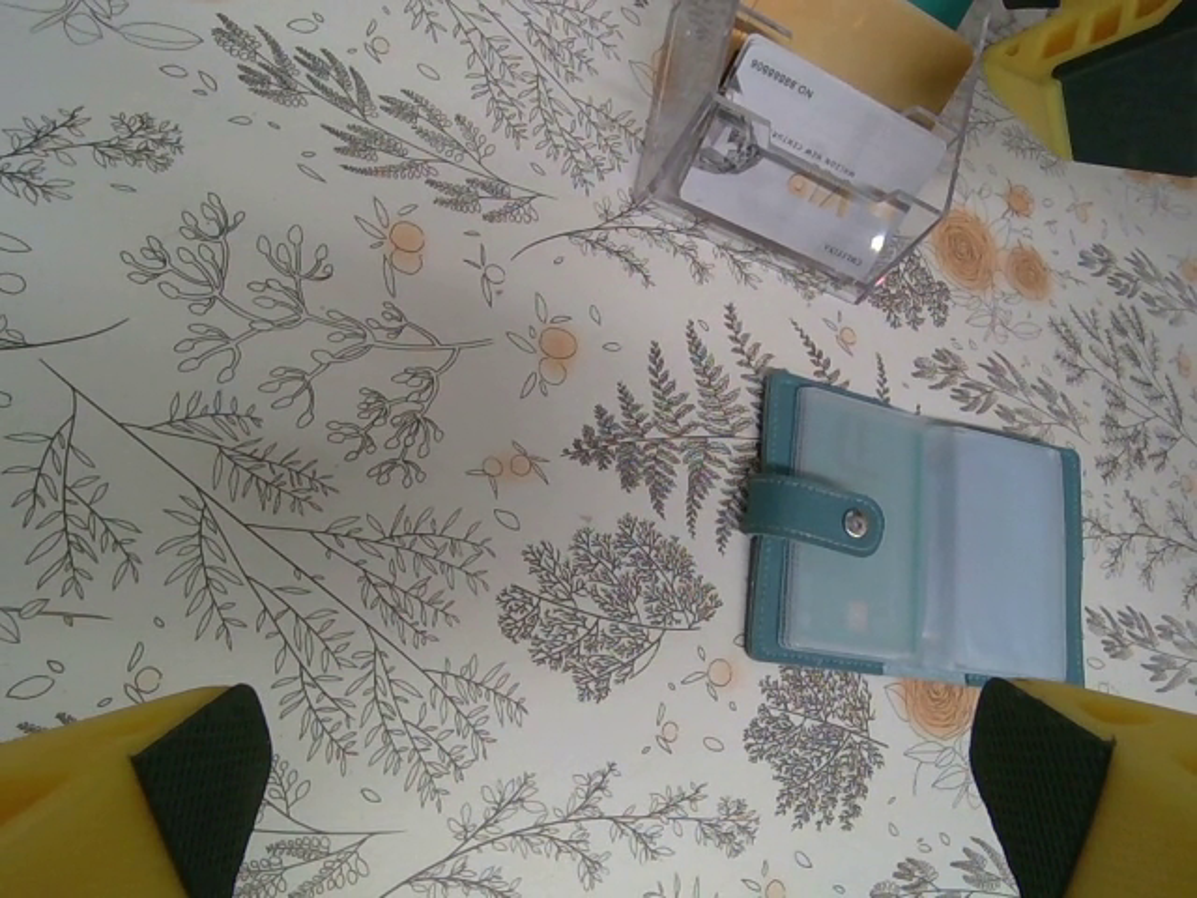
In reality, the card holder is 10.0 centimetres wide.
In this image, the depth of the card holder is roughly 27.2 centimetres.
